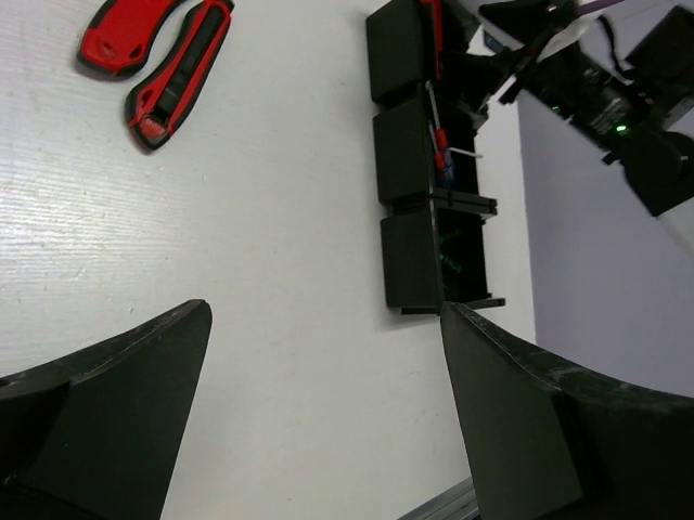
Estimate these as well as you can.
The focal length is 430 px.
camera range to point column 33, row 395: 7 cm.
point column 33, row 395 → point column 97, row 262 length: 25 cm.
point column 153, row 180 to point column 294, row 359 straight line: 20 cm.
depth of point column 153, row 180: 32 cm.
